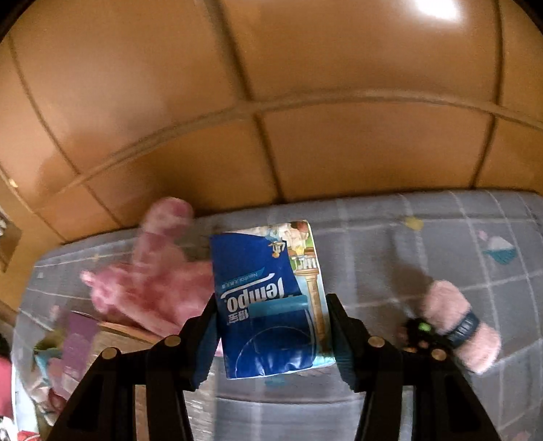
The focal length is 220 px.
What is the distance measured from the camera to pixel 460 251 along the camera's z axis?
0.744 ft

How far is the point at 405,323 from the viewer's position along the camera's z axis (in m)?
0.197

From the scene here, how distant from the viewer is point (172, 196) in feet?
1.251

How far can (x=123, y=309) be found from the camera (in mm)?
164

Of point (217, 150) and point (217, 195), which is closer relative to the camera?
point (217, 150)

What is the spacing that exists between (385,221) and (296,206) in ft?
0.451

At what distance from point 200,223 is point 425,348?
1.221 ft

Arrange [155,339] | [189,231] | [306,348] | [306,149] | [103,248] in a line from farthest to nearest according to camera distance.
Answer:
[103,248]
[189,231]
[306,149]
[155,339]
[306,348]

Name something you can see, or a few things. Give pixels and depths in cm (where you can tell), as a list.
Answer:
- dark band (457, 333)
- blue Tempo tissue pack (264, 275): 10.2 cm

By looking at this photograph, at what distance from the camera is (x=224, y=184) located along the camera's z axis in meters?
0.360

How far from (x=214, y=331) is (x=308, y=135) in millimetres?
269

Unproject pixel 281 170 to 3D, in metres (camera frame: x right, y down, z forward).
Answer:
(0.015, -0.077, 0.335)

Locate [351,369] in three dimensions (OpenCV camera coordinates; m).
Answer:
(0.029, 0.054, 0.065)

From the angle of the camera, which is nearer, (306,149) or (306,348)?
(306,348)

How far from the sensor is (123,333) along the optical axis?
0.150 metres

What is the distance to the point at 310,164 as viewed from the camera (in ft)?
1.057

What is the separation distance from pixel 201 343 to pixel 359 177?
32.5 centimetres

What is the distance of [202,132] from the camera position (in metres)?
0.287
